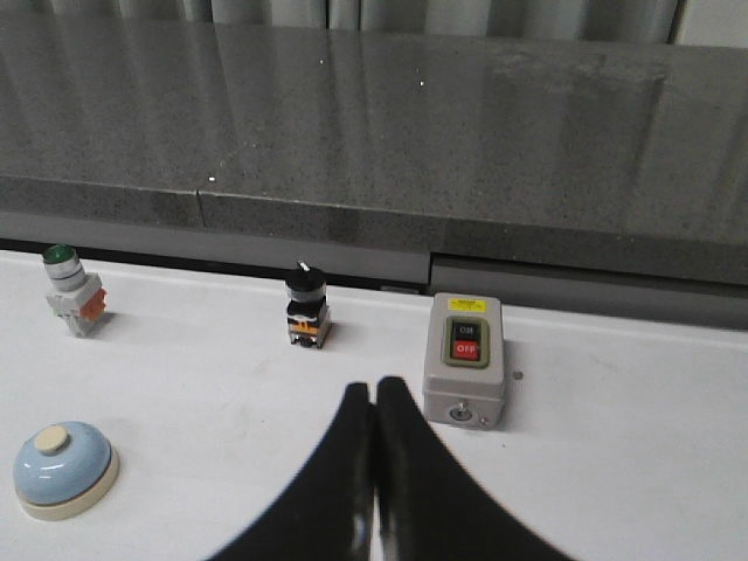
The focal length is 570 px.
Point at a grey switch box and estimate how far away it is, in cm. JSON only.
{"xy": [463, 368], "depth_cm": 41.7}
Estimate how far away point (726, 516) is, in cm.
37.7
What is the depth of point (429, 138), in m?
0.648
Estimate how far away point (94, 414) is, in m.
0.446
